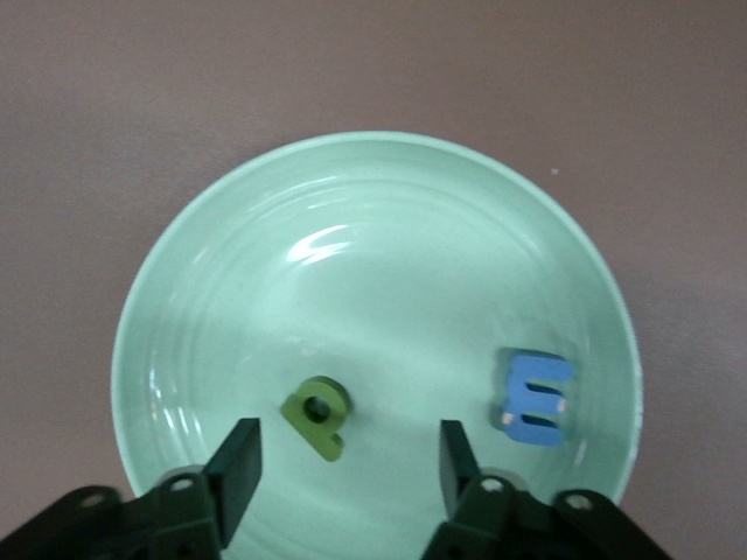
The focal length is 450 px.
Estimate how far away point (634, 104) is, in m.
0.182
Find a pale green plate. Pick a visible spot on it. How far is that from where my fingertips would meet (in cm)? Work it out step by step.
Where the fingertips would meet: at (348, 456), depth ≈ 16.4 cm
Pale green plate: at (232, 232), depth ≈ 17.8 cm
Forward = object depth - fingertip depth = 17.8 - 16.4 = 1.4 cm
Right of the fingertips ≈ -4.6 cm
Down from the fingertips ≈ -8.3 cm
Distance = sqrt(forward^2 + right^2 + down^2) = sqrt(1.4^2 + (-4.6)^2 + (-8.3)^2) = 9.6 cm
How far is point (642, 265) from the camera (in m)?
0.187
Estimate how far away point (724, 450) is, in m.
0.192
